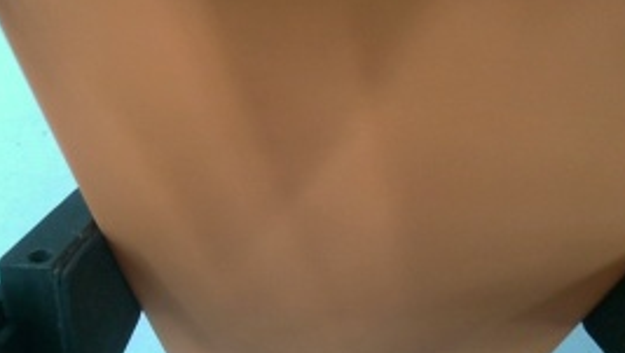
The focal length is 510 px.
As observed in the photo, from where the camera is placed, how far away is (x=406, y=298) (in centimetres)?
7.6

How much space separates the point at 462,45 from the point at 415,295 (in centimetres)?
4.4

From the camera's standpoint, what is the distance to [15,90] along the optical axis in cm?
17.3

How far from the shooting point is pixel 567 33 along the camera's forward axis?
0.134 feet

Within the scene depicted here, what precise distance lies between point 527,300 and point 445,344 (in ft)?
0.060

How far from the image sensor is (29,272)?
6.1cm

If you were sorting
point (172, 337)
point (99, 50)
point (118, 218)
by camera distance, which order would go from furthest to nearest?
1. point (172, 337)
2. point (118, 218)
3. point (99, 50)

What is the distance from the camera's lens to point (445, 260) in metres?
0.068

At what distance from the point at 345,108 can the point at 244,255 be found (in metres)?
0.030

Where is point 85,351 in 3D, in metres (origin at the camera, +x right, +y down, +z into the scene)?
(-0.031, 0.024, 0.068)

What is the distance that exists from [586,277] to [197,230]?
0.052m

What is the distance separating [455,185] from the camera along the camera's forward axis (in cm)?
5.6

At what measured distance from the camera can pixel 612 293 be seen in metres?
0.075

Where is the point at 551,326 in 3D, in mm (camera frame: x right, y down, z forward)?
(38, 24, 82)

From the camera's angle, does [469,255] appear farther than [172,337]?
No

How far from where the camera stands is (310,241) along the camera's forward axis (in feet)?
0.215

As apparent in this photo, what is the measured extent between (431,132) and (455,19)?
0.013 m

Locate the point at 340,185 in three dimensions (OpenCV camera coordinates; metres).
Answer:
(0.003, 0.001, 0.057)

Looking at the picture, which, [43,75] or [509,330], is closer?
[43,75]

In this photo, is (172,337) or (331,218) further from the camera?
(172,337)

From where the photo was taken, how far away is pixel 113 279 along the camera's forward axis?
75 millimetres

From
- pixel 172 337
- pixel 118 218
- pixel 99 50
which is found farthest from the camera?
pixel 172 337
